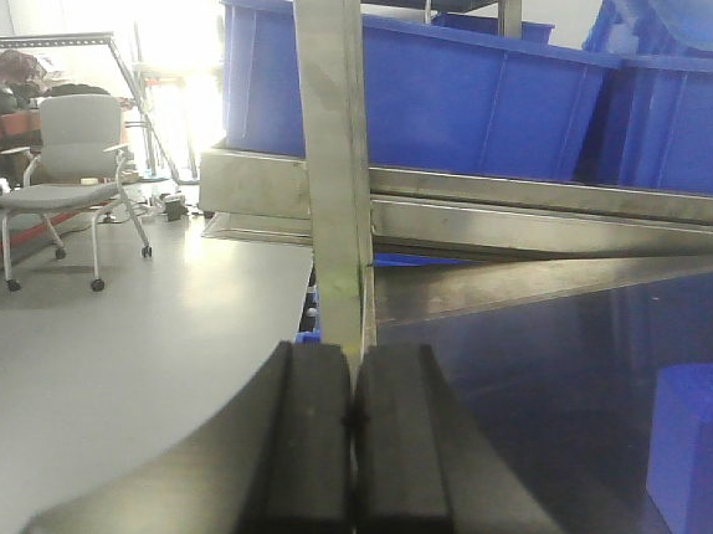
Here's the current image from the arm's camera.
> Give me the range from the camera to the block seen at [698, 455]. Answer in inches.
Its depth is about 10.2 in.
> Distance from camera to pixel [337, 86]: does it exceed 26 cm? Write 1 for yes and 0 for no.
1
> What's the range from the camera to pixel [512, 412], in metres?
It's 0.389 m away.
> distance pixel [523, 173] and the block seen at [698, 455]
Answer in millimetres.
Close to 521 mm.
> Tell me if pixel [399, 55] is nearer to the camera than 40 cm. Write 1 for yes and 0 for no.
0
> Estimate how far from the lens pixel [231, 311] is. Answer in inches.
Looks like 105.0 in.
